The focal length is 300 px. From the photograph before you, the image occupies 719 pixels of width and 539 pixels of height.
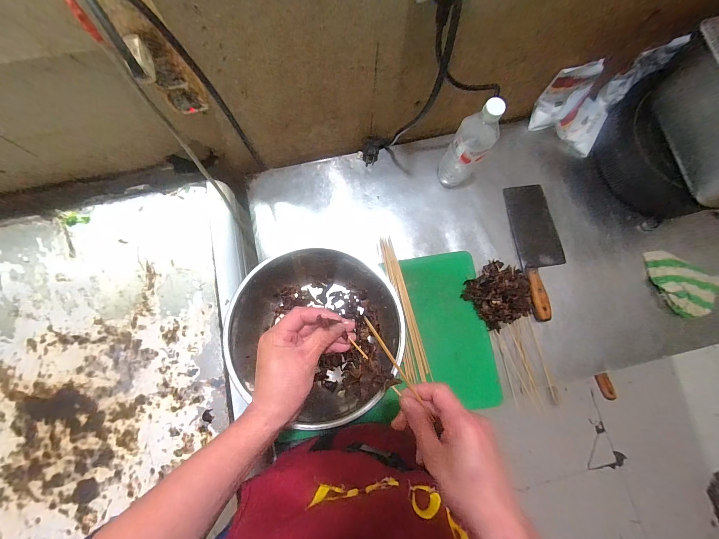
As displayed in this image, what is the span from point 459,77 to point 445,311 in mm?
463

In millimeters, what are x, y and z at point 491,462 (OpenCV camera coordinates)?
(122, 179, 282)

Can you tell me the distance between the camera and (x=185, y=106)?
1.528 ft

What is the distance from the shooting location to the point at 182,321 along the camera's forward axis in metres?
0.569

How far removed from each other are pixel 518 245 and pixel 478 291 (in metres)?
0.165

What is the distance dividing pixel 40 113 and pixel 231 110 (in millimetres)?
293

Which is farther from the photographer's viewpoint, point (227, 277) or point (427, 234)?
point (427, 234)

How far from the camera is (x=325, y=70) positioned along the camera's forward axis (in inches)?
20.07

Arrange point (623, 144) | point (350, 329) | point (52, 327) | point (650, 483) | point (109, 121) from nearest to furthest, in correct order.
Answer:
point (350, 329) → point (109, 121) → point (52, 327) → point (623, 144) → point (650, 483)

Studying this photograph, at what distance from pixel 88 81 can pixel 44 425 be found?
22.63 inches

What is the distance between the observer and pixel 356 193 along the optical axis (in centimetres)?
71.3

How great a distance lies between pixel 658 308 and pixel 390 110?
0.731m

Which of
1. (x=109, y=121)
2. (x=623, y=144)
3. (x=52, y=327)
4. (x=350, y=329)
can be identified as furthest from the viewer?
(x=623, y=144)

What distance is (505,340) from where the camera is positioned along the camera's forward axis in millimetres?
648

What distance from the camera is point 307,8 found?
41.1 centimetres

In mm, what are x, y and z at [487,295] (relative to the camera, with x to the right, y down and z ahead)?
(263, 53, 624)

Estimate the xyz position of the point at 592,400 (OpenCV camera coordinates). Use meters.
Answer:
(1.080, 0.607, 1.403)

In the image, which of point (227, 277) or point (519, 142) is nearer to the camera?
point (227, 277)

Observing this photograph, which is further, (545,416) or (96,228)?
(545,416)

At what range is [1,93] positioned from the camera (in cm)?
44.0

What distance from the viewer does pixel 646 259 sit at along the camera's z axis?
70.1 centimetres

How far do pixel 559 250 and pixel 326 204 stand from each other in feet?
1.780

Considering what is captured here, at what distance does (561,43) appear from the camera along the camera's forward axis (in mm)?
561
